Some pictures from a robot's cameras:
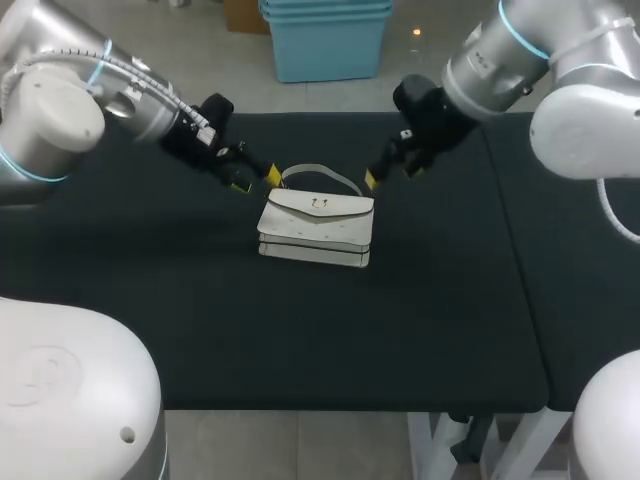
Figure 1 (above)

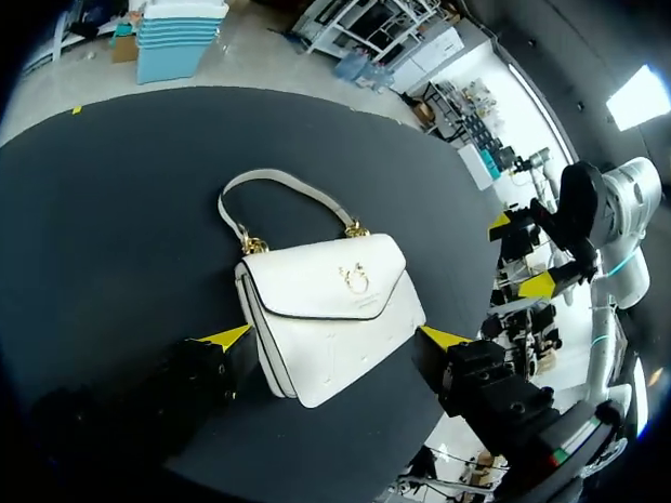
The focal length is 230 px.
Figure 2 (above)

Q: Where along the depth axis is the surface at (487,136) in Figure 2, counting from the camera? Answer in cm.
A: 381
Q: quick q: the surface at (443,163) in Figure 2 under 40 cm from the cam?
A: No.
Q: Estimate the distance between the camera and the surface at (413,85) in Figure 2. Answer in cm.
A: 406
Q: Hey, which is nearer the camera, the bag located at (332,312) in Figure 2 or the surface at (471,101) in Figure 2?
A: bag located at (332,312) in Figure 2
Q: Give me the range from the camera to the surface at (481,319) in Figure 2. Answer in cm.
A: 56
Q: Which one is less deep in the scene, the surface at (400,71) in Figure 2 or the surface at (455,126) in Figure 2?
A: surface at (400,71) in Figure 2
